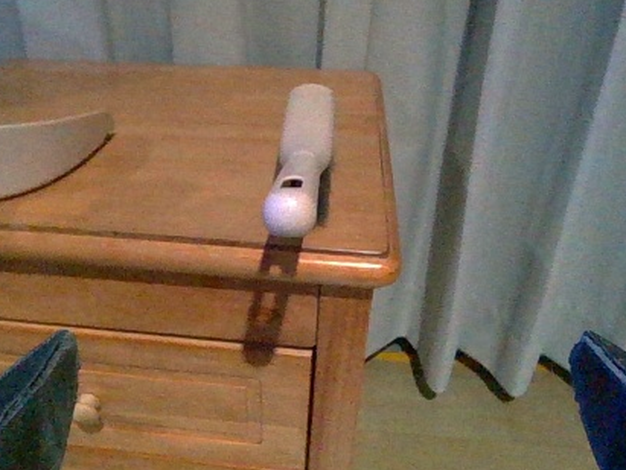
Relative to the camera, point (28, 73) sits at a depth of 643 mm.
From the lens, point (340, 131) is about 551 mm away.
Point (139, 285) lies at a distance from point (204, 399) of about 124 mm.
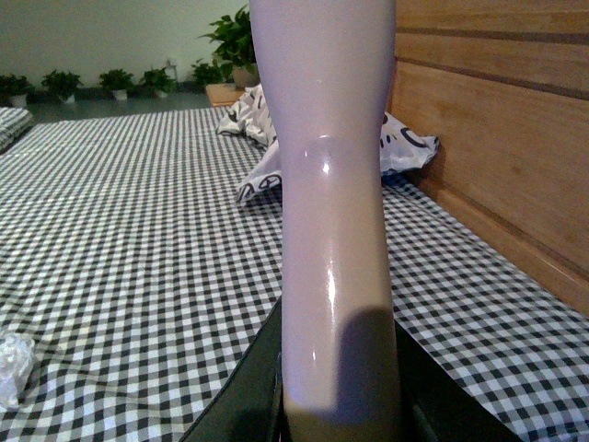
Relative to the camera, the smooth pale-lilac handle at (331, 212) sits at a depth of 78 mm.
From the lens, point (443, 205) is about 732 mm away.
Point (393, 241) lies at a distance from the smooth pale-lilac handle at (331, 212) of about 573 mm.
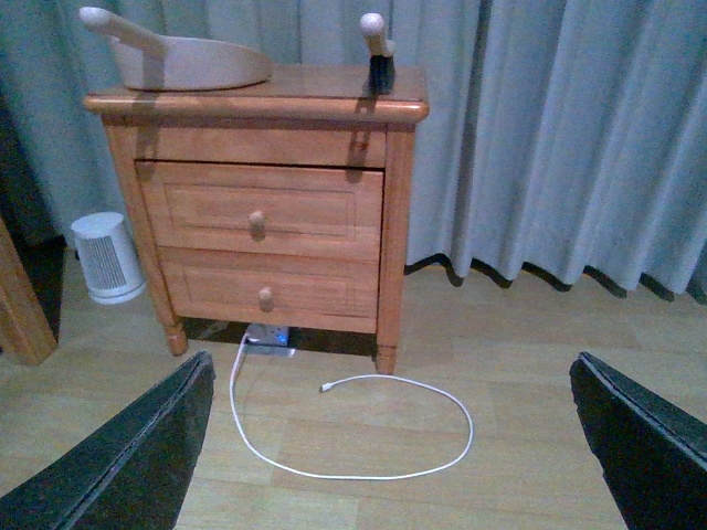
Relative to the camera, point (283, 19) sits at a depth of 817 mm.
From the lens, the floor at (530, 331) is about 1013 mm away.
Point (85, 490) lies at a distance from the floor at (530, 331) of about 1056 mm.
